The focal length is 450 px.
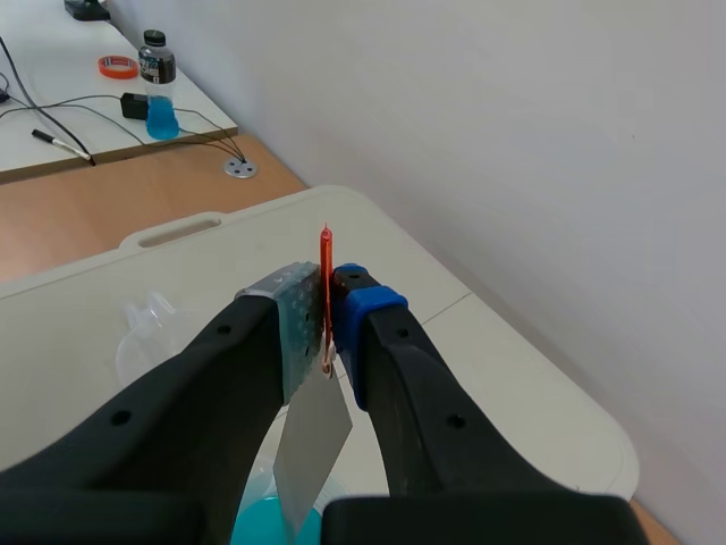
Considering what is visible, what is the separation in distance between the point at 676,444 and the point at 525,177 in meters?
0.438

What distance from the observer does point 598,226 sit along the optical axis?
1.951 ft

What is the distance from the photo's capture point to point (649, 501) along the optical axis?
2.285 feet

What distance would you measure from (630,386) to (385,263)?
0.405 meters

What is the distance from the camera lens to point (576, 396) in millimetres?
530

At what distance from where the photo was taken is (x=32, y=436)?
361 millimetres

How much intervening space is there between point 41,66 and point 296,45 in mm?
690

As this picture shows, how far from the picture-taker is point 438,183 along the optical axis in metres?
0.760

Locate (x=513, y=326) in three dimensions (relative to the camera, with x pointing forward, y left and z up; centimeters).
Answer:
(75.9, -24.6, -9.6)

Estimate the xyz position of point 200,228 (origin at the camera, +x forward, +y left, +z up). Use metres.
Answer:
(0.571, 0.218, 0.053)

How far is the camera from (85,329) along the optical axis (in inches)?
17.08

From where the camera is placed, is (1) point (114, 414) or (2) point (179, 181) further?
(2) point (179, 181)

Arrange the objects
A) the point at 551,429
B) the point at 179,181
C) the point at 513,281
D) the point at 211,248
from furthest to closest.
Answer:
the point at 179,181 → the point at 513,281 → the point at 211,248 → the point at 551,429

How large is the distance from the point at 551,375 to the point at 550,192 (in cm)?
25.4

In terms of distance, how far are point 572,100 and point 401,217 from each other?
0.373m

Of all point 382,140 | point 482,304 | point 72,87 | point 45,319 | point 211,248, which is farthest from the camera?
point 72,87

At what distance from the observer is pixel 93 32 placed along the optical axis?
49.27 inches

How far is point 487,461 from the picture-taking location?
0.059m

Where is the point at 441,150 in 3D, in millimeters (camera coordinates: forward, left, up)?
(730, -119, 197)

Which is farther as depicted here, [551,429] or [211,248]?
[211,248]

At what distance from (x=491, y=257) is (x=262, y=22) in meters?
0.683

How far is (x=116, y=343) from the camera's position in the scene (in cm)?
43.2

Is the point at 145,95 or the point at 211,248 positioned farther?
the point at 145,95
